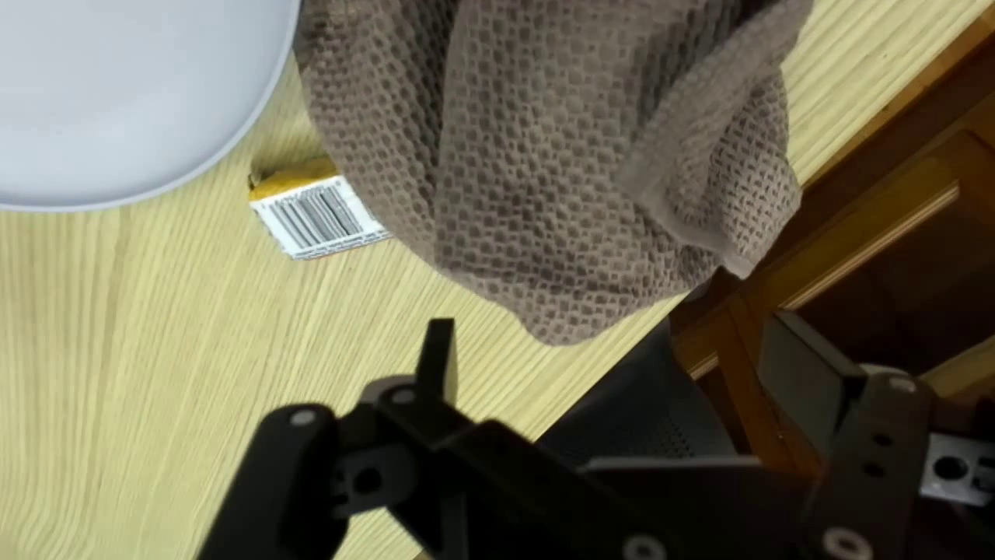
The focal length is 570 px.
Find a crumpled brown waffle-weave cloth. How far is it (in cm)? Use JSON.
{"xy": [545, 155], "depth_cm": 16.7}
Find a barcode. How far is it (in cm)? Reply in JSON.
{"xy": [318, 213], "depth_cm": 23.6}
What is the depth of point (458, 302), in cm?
31.4
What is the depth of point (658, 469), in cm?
9.2
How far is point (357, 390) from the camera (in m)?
0.368
